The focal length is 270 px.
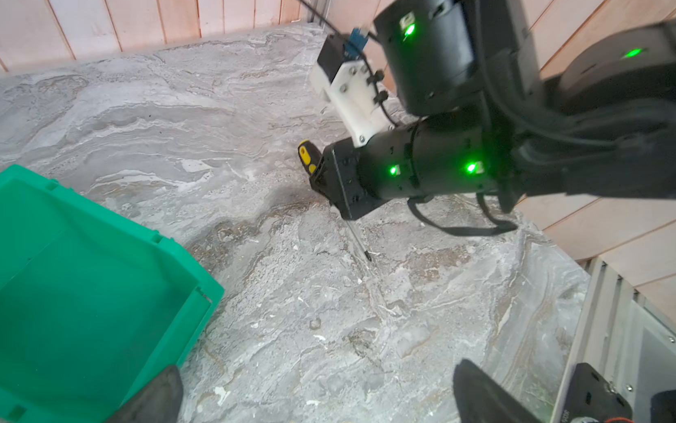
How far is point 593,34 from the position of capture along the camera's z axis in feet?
1.373

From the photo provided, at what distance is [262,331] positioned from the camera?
10.56 inches

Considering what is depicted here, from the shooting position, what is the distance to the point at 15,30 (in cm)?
32.3

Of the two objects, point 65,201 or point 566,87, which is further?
point 65,201

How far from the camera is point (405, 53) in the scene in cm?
16.3

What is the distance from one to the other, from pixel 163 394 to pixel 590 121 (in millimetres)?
199

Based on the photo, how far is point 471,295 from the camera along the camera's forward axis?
0.379m

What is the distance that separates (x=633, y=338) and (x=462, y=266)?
0.959 ft

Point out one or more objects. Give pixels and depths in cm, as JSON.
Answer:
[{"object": "green bin", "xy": [61, 286], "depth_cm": 22.7}, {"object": "screwdriver", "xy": [308, 156], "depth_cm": 32.5}]

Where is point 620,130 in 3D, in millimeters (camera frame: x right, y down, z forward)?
(122, -33, 129)

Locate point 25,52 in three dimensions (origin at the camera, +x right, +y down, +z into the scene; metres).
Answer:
(-0.417, -0.198, 0.341)

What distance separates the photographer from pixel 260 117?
41.8 cm

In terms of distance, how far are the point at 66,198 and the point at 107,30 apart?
1.120ft

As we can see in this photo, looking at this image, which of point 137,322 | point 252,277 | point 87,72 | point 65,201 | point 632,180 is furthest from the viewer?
point 87,72

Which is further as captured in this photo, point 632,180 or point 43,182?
point 43,182

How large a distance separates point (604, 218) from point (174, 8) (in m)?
0.782

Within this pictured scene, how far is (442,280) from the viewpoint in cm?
37.6

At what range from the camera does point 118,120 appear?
13.17 inches
